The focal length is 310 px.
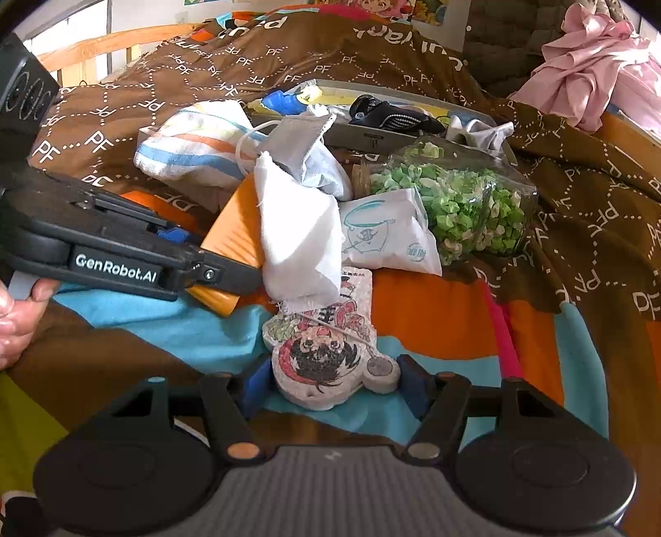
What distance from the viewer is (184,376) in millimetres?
134

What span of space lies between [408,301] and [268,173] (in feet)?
0.398

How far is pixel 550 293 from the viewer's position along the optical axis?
196mm

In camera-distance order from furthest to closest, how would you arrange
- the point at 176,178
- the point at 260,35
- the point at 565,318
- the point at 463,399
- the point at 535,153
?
the point at 260,35
the point at 535,153
the point at 176,178
the point at 565,318
the point at 463,399

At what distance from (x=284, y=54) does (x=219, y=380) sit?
736mm

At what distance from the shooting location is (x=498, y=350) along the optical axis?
0.534ft

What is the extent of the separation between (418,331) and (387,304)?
0.028 meters

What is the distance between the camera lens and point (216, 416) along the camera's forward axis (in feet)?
0.218

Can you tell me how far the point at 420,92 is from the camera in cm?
54.7

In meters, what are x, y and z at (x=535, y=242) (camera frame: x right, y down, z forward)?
(0.190, -0.027, 0.240)

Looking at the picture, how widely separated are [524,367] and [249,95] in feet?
1.928

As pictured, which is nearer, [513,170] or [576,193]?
[513,170]

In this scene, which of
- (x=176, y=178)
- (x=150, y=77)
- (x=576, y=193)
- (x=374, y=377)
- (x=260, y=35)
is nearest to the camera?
(x=374, y=377)

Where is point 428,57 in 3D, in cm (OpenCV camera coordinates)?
(23.1, -51.5, 58.9)

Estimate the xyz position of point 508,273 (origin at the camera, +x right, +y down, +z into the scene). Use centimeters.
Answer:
(15.4, 0.2, 23.5)

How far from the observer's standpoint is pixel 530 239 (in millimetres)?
245

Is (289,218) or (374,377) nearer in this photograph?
(374,377)

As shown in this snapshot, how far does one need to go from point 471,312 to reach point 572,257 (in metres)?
0.153

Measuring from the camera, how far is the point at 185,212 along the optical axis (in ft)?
0.776

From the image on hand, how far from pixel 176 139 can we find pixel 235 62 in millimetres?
488

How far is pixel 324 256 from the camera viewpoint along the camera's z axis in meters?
0.186

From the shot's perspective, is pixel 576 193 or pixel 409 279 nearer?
pixel 409 279

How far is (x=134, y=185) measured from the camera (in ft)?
0.789
